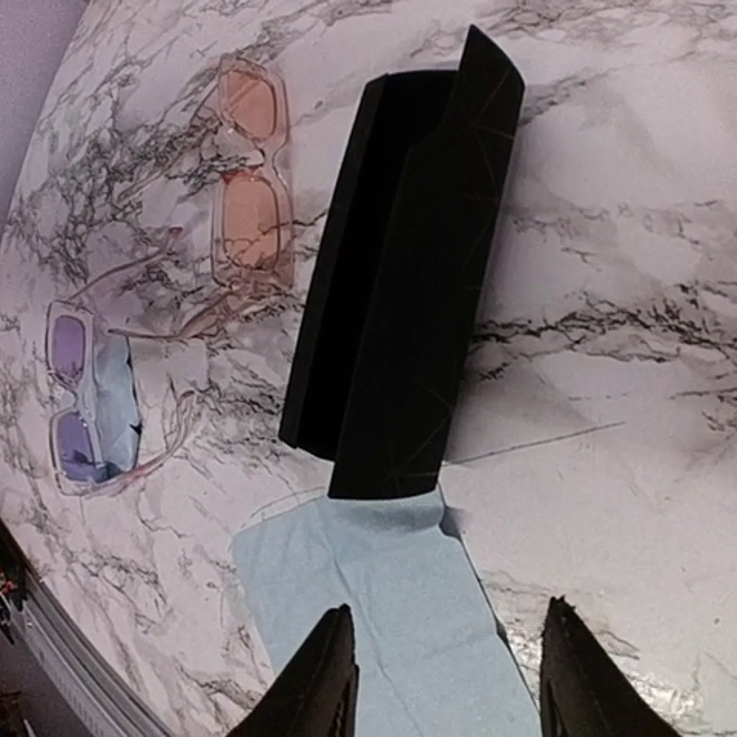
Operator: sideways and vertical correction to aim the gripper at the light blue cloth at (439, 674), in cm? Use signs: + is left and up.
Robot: [0.2, -11.7]
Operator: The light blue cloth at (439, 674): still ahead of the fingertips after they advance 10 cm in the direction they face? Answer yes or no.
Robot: No
